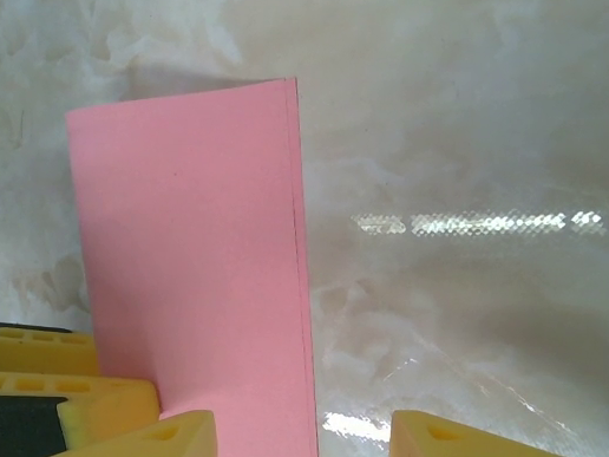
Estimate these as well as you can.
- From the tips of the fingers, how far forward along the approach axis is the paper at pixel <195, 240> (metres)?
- 0.071 metres
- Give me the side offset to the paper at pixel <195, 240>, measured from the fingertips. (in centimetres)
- 3.5 centimetres left
